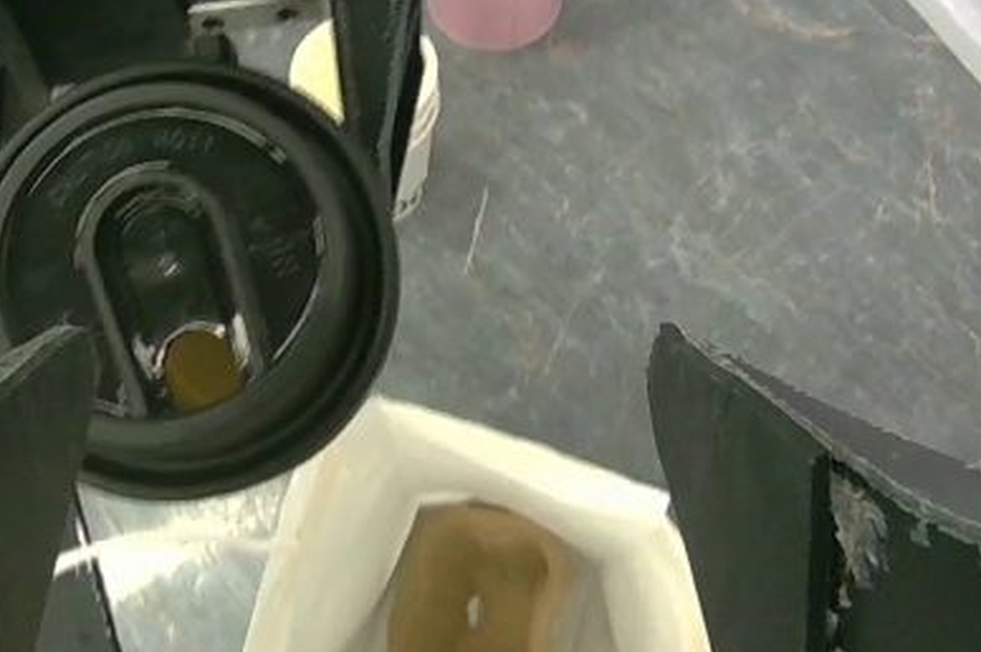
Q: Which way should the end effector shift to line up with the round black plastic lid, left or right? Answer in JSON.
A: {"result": "left"}
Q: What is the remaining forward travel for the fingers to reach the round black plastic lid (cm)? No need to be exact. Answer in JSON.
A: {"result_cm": 4}
